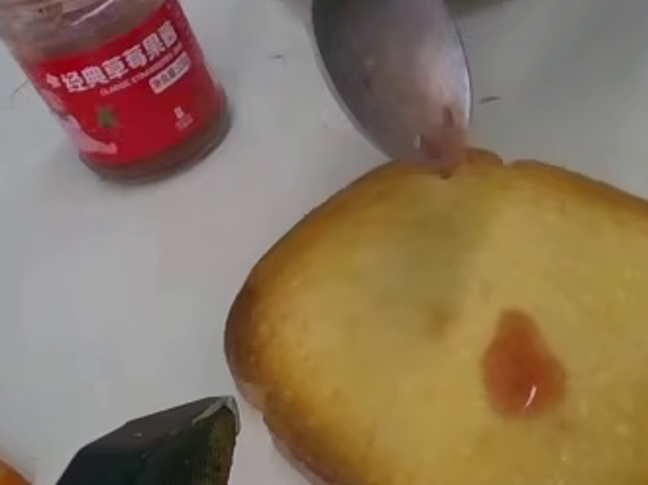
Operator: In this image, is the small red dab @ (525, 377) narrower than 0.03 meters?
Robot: yep
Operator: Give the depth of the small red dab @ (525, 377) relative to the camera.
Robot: Maybe 0.167 meters.
